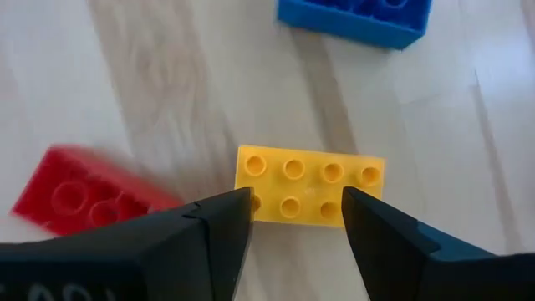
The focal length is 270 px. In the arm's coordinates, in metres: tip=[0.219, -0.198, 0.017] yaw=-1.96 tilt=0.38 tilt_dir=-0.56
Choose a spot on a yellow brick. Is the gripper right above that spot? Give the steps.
Yellow brick: at (308, 186)
Going straight down, the gripper lands at: (294, 199)
Error right in the picture ≈ 0.005 m
Error up in the picture ≈ 0.005 m
Picture right, in the arm's axes = (cos(yaw), sin(yaw)) = (cos(-1.96), sin(-1.96)) = (-0.379, -0.925)
Picture up, in the arm's axes = (-sin(yaw), cos(yaw)) = (0.925, -0.379)
Move = error right × picture right + error up × picture up = 0.005 × (-0.379, -0.925) + 0.005 × (0.925, -0.379) = (0.003, -0.007) m
Goal = tip + move = (0.219, -0.198) + (0.003, -0.007) = (0.222, -0.205) m
Length of the move = √(0.003² + (-0.007)²) = 0.008 m
Lined up (within 0.02 m)? 0.008 < 0.02, so yes
